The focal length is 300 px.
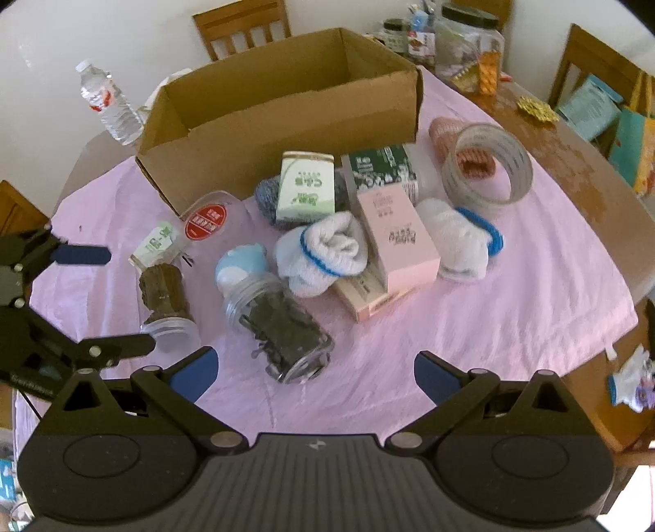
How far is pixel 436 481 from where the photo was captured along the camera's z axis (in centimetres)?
4.2

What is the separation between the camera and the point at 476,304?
0.224 metres

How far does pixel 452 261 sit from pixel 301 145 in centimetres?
18.1

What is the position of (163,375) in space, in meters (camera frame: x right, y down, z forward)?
(-0.051, 0.031, 0.090)

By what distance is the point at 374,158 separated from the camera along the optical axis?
26.6 centimetres

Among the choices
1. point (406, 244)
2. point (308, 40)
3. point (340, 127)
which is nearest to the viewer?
point (406, 244)

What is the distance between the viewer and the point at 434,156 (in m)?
0.312

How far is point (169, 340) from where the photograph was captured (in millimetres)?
226

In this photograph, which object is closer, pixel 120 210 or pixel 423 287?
pixel 423 287

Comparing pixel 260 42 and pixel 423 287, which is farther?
pixel 260 42

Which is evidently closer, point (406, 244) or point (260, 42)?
point (406, 244)

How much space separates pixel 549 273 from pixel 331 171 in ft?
0.729

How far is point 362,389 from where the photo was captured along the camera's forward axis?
210 millimetres

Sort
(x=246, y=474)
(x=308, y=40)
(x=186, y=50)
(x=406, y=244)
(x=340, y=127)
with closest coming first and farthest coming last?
(x=246, y=474), (x=406, y=244), (x=340, y=127), (x=308, y=40), (x=186, y=50)

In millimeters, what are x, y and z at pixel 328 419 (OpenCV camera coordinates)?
(9, 99, 204)

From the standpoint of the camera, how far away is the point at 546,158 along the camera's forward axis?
0.960ft

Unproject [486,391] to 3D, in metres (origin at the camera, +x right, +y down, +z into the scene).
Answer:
(0.048, 0.031, 0.072)

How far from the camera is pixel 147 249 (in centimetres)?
29.4

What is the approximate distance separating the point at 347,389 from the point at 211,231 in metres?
0.176

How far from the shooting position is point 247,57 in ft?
1.153

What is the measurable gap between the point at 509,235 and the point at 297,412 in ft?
0.805

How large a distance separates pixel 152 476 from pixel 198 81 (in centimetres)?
48.4

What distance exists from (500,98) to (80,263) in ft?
2.001
